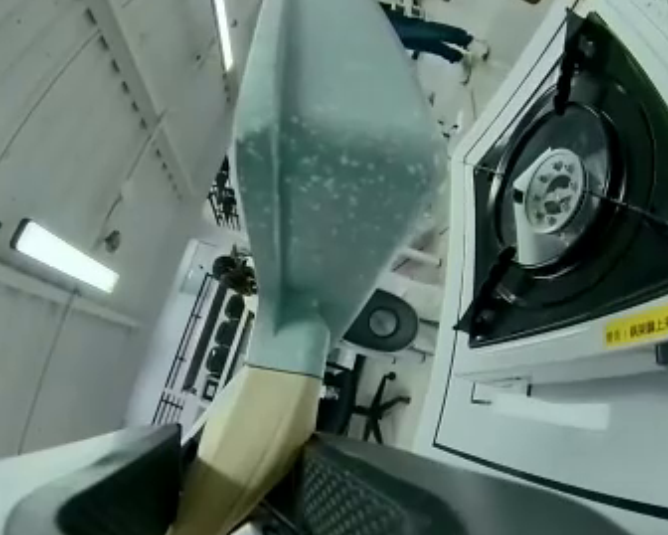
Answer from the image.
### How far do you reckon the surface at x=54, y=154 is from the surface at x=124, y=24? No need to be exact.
112 centimeters

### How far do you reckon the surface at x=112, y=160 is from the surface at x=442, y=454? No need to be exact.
305 centimeters

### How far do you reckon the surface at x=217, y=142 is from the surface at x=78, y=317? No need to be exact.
338 centimeters

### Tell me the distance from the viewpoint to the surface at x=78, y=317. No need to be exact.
215 centimeters

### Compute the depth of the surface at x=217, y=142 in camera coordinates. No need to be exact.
435 centimeters

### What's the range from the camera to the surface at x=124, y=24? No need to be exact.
155 centimeters

